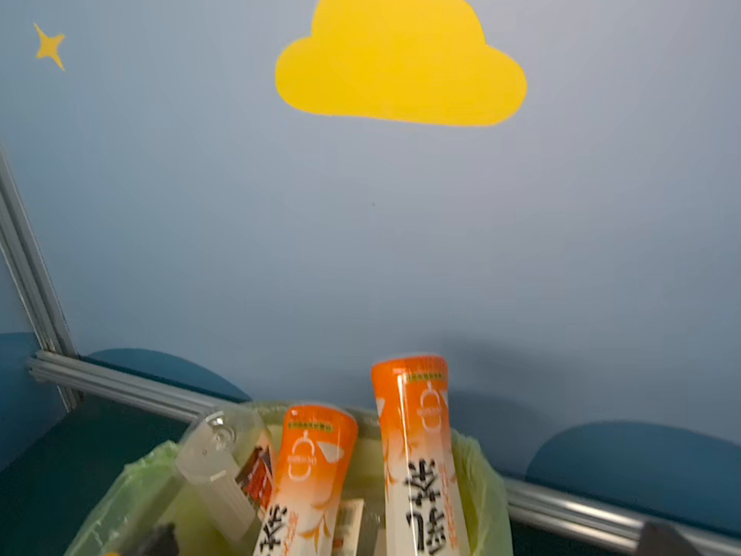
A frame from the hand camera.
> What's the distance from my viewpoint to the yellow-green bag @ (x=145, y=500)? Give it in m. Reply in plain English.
The yellow-green bag @ (x=145, y=500) lies at roughly 0.365 m from the camera.
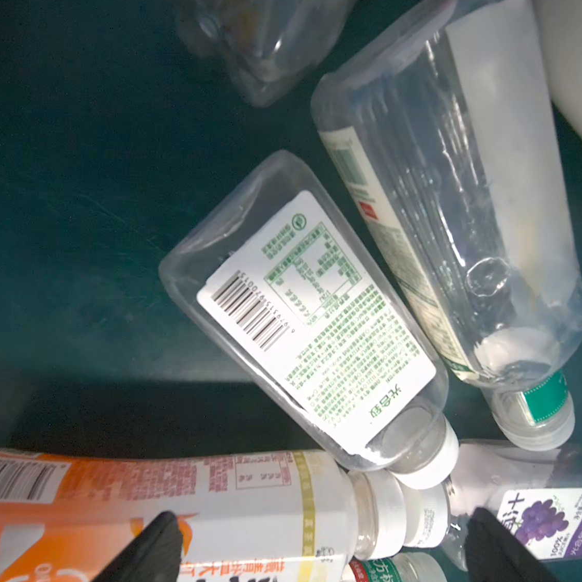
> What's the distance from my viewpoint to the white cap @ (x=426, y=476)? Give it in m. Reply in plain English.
The white cap @ (x=426, y=476) lies at roughly 0.173 m from the camera.
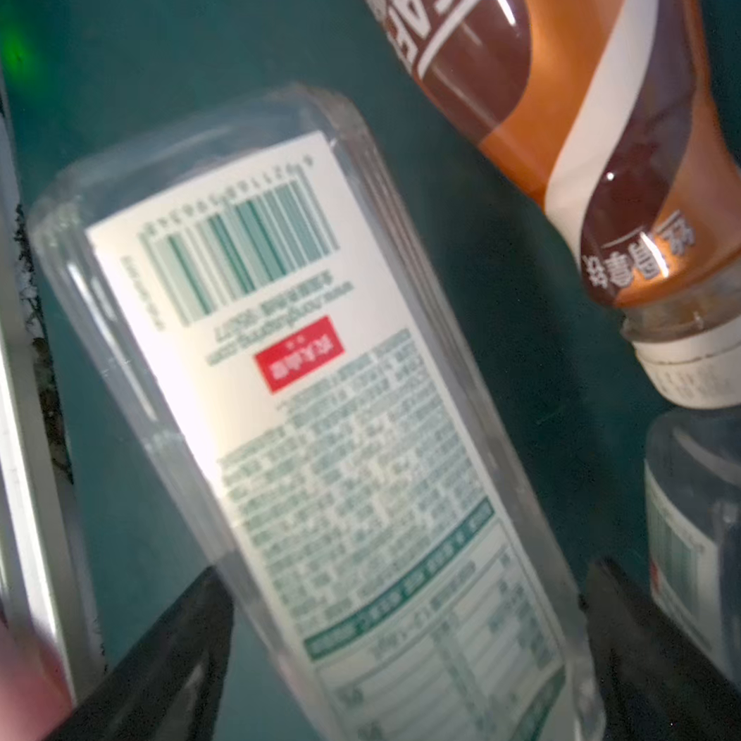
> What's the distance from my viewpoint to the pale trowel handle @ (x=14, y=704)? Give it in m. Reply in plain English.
The pale trowel handle @ (x=14, y=704) lies at roughly 0.152 m from the camera.
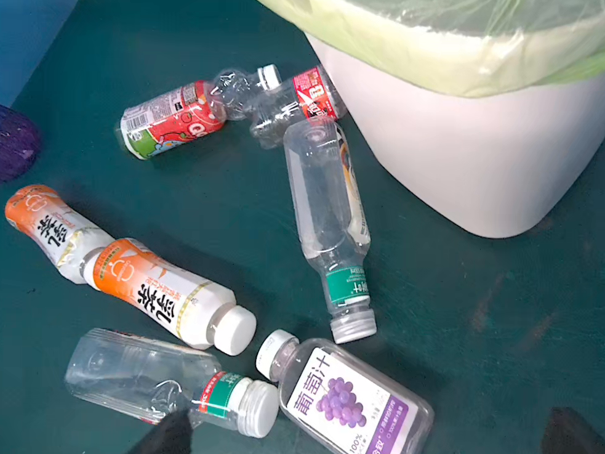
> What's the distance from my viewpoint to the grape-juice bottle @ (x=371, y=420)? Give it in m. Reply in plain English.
The grape-juice bottle @ (x=371, y=420) lies at roughly 0.327 m from the camera.
